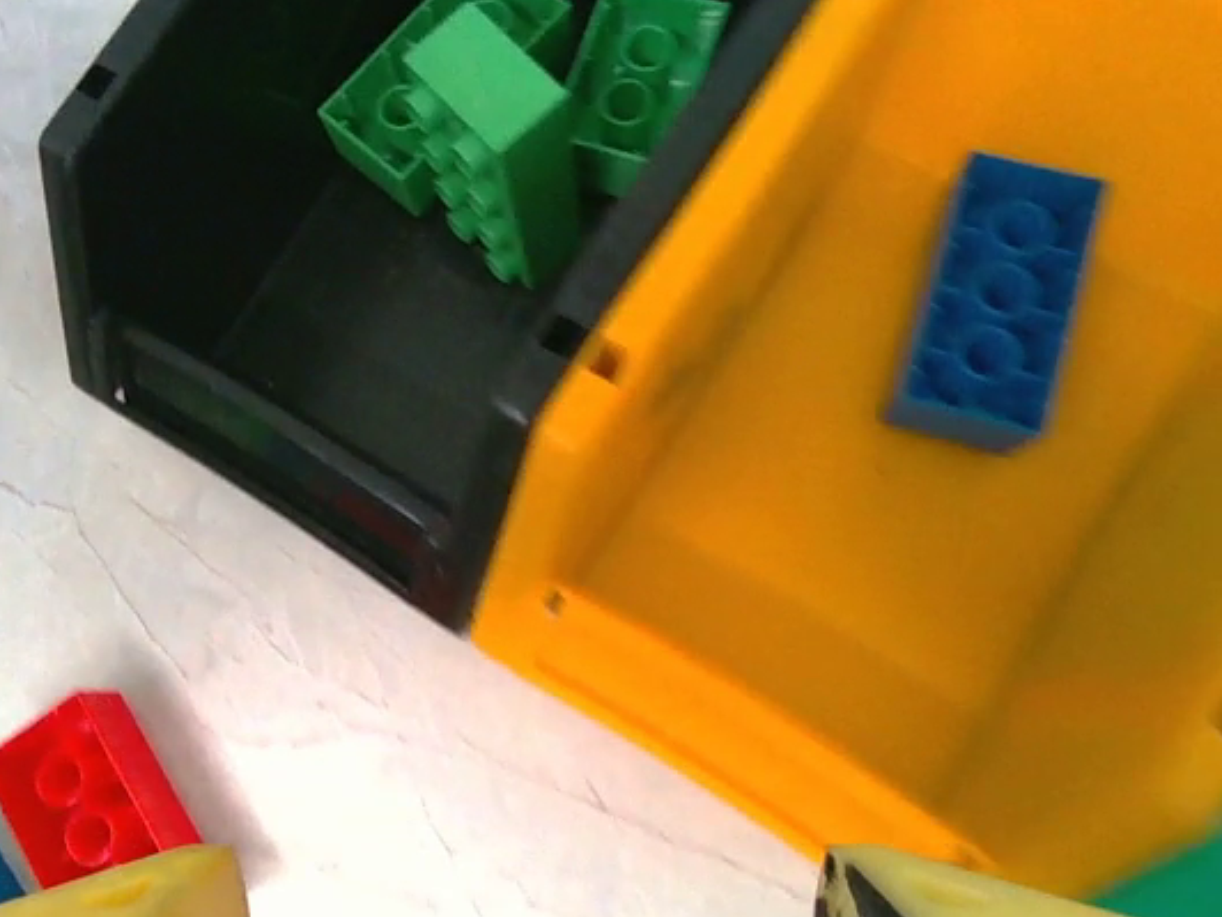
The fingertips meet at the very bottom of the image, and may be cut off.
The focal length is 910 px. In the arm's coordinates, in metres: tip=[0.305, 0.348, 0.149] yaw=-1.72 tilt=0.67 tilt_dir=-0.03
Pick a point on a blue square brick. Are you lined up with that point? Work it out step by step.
Blue square brick: pixel (977, 387)
Going straight down, the gripper lands at: (580, 804)
Offset right in the image: about 0.094 m
Offset up in the image: about 0.092 m
Image right, in the arm's axes = (cos(yaw), sin(yaw)) = (cos(-1.72), sin(-1.72)) = (-0.149, -0.989)
Image up, in the arm's axes = (-sin(yaw), cos(yaw)) = (0.989, -0.149)
Move = offset right * image right + offset up * image up = 0.094 * (-0.149, -0.989) + 0.092 * (0.989, -0.149) = (0.077, -0.107) m
New position = tip + move = (0.305, 0.348) + (0.077, -0.107) = (0.382, 0.241) m
Length of the move = sqrt(0.077^2 + (-0.107)^2) = 0.132 m
Lined up (within 0.02 m)? 0.132 >= 0.02, so no
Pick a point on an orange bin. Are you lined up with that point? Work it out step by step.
Orange bin: pixel (931, 646)
Going straight down, the gripper lands at: (580, 804)
Offset right in the image: about 0.086 m
Offset up in the image: about 0.036 m
Image right, in the arm's axes = (cos(yaw), sin(yaw)) = (cos(-1.72), sin(-1.72)) = (-0.149, -0.989)
Image up, in the arm's axes = (-sin(yaw), cos(yaw)) = (0.989, -0.149)
Move = offset right * image right + offset up * image up = 0.086 * (-0.149, -0.989) + 0.036 * (0.989, -0.149) = (0.023, -0.090) m
New position = tip + move = (0.305, 0.348) + (0.023, -0.090) = (0.328, 0.258) m
Length of the move = sqrt(0.023^2 + (-0.090)^2) = 0.093 m
Lined up (within 0.02 m)? 0.093 >= 0.02, so no
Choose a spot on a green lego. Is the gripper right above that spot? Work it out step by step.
Green lego: pixel (492, 113)
Going straight down, the gripper lands at: (580, 804)
Offset right in the image: about -0.010 m
Offset up in the image: about 0.141 m
Image right, in the arm's axes = (cos(yaw), sin(yaw)) = (cos(-1.72), sin(-1.72)) = (-0.149, -0.989)
Image up, in the arm's axes = (-sin(yaw), cos(yaw)) = (0.989, -0.149)
Move = offset right * image right + offset up * image up = -0.010 * (-0.149, -0.989) + 0.141 * (0.989, -0.149) = (0.141, -0.011) m
New position = tip + move = (0.305, 0.348) + (0.141, -0.011) = (0.446, 0.337) m
Length of the move = sqrt(0.141^2 + (-0.011)^2) = 0.141 m
Lined up (within 0.02 m)? 0.141 >= 0.02, so no
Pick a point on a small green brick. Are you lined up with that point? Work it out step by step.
Small green brick: pixel (370, 129)
Going straight down, the gripper lands at: (580, 804)
Offset right in the image: about -0.049 m
Offset up in the image: about 0.176 m
Image right, in the arm's axes = (cos(yaw), sin(yaw)) = (cos(-1.72), sin(-1.72)) = (-0.149, -0.989)
Image up, in the arm's axes = (-sin(yaw), cos(yaw)) = (0.989, -0.149)
Move = offset right * image right + offset up * image up = -0.049 * (-0.149, -0.989) + 0.176 * (0.989, -0.149) = (0.181, 0.022) m
New position = tip + move = (0.305, 0.348) + (0.181, 0.022) = (0.486, 0.370) m
Length of the move = sqrt(0.181^2 + 0.022^2) = 0.182 m
Lined up (within 0.02 m)? 0.182 >= 0.02, so no
